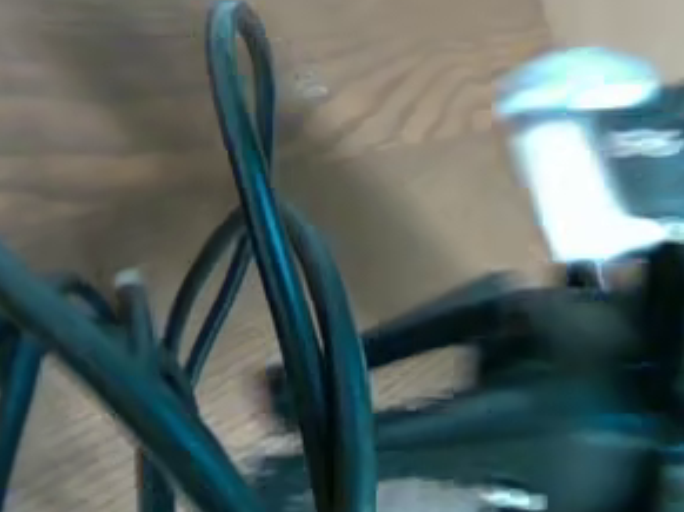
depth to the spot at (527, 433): 15.4 centimetres.
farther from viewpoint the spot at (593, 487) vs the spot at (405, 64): The spot at (405, 64).
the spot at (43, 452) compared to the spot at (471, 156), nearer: The spot at (43, 452).
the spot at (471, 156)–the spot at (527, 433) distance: 47.0 centimetres.
